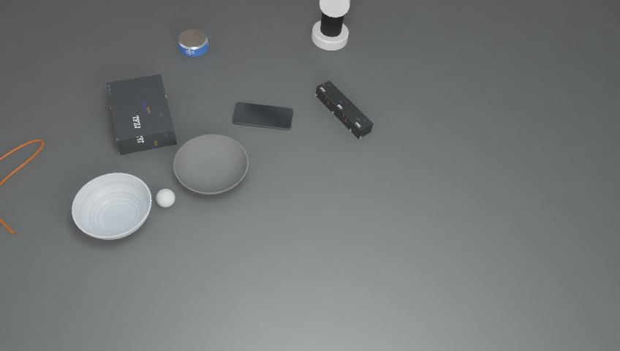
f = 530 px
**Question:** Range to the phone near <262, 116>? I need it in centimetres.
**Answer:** 140 centimetres

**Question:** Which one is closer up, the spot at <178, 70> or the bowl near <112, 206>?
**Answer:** the bowl near <112, 206>

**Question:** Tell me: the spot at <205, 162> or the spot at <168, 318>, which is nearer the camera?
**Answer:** the spot at <168, 318>

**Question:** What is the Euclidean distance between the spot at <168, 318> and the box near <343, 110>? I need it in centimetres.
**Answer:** 68 centimetres

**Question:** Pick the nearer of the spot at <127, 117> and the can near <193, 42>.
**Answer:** the spot at <127, 117>

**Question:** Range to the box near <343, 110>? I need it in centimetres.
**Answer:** 140 centimetres

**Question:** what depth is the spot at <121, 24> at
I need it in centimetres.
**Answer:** 157 centimetres

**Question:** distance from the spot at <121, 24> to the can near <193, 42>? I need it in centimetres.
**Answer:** 25 centimetres

